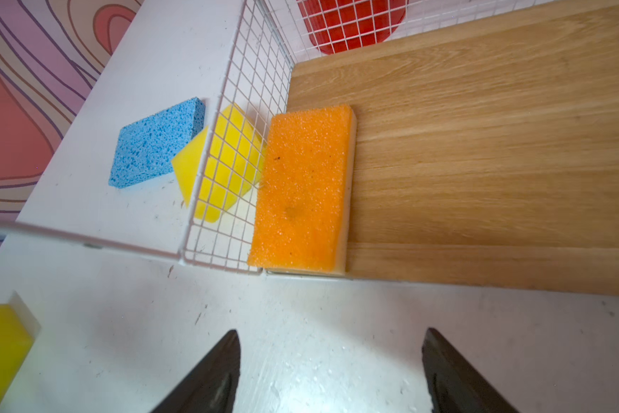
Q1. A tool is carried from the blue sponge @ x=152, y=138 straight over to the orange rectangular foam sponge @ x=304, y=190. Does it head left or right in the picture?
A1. right

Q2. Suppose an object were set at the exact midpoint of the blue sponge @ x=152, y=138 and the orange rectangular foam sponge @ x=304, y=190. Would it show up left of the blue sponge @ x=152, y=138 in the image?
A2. no

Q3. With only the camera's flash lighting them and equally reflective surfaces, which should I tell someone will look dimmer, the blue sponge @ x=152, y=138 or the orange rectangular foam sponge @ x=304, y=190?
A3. the blue sponge

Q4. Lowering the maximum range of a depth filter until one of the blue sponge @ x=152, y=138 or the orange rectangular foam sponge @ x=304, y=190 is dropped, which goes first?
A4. the blue sponge

